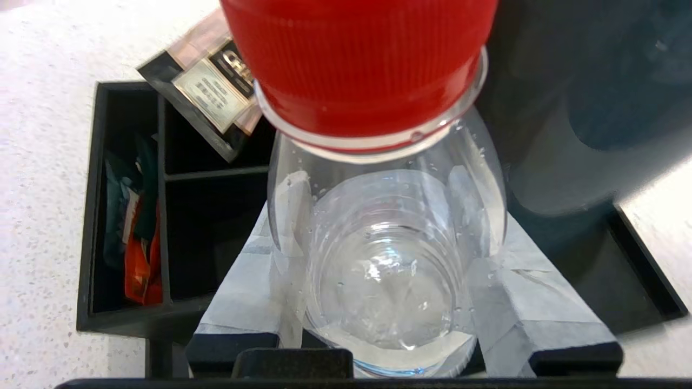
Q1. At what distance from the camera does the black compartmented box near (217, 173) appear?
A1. Approximately 236 millimeters.

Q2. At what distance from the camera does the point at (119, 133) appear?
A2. Approximately 237 millimeters.

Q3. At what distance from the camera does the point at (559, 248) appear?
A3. Approximately 268 millimeters.

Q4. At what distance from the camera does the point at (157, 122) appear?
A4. Approximately 254 millimeters.

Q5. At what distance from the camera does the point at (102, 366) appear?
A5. Approximately 252 millimeters.

